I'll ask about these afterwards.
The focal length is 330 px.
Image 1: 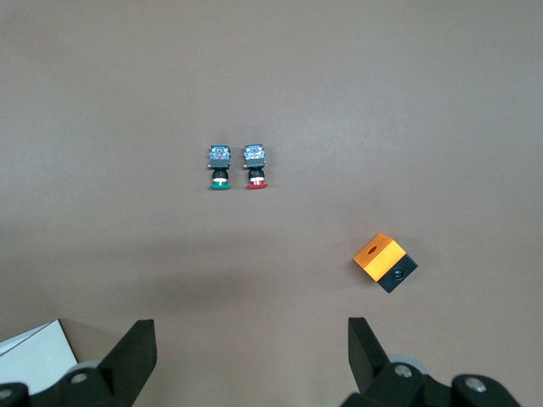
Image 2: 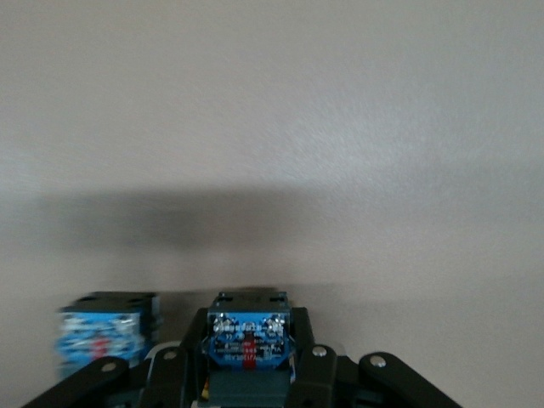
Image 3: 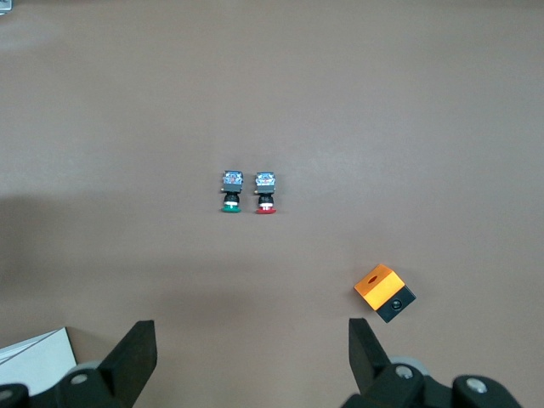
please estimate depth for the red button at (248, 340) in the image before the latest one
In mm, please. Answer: That's 134 millimetres.
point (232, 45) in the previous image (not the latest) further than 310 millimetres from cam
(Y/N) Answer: N
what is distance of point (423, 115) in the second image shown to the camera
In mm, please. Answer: Approximately 159 millimetres.
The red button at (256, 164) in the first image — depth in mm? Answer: About 593 millimetres from the camera.
